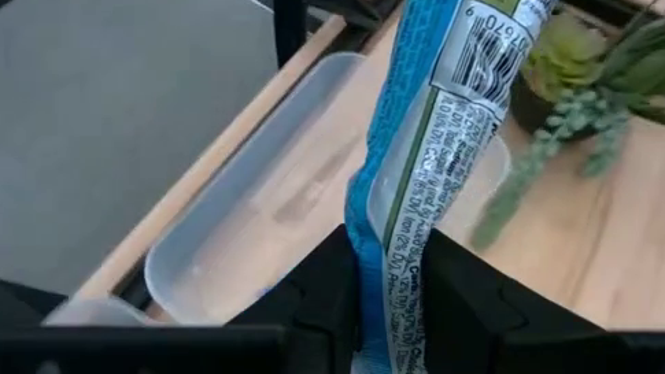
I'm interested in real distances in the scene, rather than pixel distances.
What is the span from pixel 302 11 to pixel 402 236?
14.51 inches

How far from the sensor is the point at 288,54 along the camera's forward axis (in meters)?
0.45

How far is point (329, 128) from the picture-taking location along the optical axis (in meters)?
0.36

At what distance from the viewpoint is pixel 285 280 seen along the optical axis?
0.249 feet

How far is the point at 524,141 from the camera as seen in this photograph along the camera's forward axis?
36.2 centimetres

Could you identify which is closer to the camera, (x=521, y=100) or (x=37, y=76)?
(x=521, y=100)

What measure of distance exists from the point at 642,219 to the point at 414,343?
1.115 feet

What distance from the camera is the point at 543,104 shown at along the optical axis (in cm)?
31.9

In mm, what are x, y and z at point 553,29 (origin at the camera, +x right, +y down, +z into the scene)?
(163, -117, 317)

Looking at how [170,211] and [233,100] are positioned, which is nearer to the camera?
[170,211]

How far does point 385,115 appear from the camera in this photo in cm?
8.8

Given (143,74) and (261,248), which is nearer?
(261,248)

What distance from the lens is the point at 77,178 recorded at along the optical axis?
4.037 feet

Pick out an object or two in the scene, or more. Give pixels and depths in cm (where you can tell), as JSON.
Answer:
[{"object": "clear bin", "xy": [269, 213]}, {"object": "blue-and-white granola bar", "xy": [454, 95], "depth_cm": 8.0}]

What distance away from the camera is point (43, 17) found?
1447mm

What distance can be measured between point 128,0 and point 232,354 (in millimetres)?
1729

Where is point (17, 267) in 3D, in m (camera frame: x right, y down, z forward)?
(-0.789, 0.202, 1.136)
